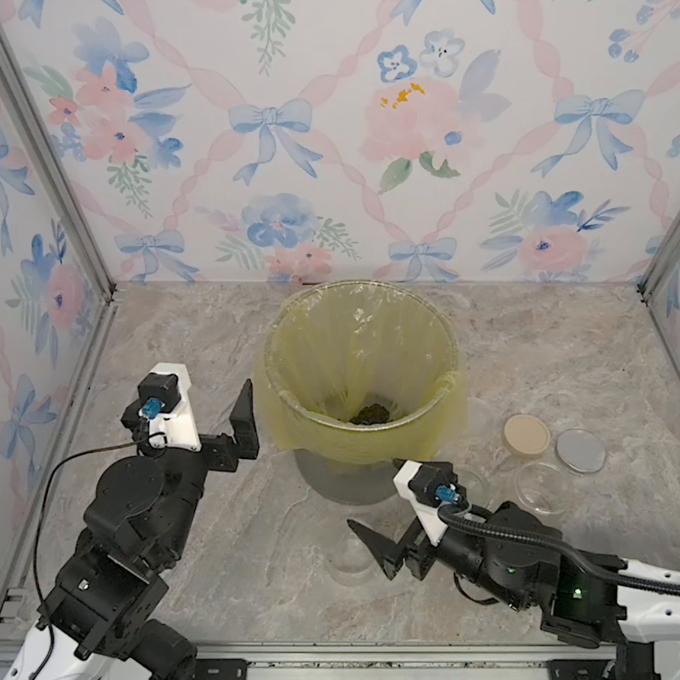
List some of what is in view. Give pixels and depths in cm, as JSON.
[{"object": "beige round jar lid", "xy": [524, 434], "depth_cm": 99.2}, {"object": "yellow plastic bin liner", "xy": [382, 358], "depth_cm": 89.6}]
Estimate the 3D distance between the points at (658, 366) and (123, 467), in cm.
100.7
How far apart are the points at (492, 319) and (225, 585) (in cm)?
71.7
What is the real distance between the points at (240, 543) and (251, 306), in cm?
49.9
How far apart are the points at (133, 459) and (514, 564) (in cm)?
35.3
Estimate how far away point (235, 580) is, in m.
0.853
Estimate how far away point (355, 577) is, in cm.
84.9
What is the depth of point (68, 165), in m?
1.037
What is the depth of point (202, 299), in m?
1.210
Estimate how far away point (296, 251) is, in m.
1.203
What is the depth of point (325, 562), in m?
0.880
